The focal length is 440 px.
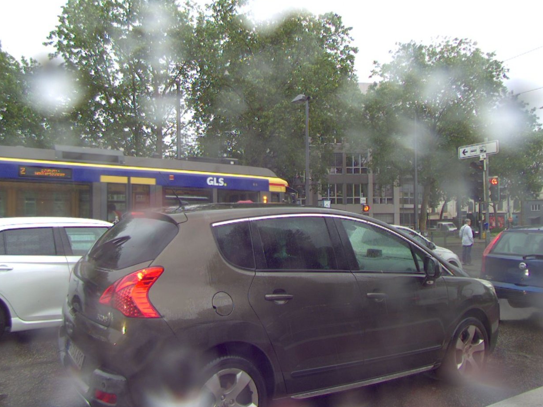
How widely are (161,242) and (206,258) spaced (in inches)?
12.5

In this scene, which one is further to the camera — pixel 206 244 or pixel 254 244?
pixel 254 244

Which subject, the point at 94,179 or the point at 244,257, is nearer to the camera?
the point at 244,257

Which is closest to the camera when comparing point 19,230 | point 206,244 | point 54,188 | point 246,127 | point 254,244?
point 206,244

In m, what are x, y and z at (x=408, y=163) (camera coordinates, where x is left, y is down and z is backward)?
(-14.12, -4.00, -47.38)

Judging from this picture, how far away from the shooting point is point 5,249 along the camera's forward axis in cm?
491

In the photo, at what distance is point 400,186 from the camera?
208 feet

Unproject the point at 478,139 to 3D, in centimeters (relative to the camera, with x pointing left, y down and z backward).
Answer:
(-751, -225, -1693)

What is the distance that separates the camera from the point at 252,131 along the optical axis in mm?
32388

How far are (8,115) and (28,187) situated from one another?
131 feet

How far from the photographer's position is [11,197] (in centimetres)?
985

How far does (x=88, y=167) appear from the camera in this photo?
433 inches

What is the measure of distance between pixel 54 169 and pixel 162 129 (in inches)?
1031

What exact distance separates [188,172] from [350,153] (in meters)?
51.2

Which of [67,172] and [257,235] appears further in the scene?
[67,172]

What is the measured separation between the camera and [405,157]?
4973 centimetres

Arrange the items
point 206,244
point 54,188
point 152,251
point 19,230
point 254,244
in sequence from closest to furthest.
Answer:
point 152,251 → point 206,244 → point 254,244 → point 19,230 → point 54,188

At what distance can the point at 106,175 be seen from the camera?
11.2m

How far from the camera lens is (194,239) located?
2.75 metres

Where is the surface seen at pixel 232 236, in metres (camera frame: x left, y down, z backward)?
(0.26, 0.21, -2.92)

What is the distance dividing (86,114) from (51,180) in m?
23.2

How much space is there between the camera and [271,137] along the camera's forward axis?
1275 inches

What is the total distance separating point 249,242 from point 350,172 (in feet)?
196
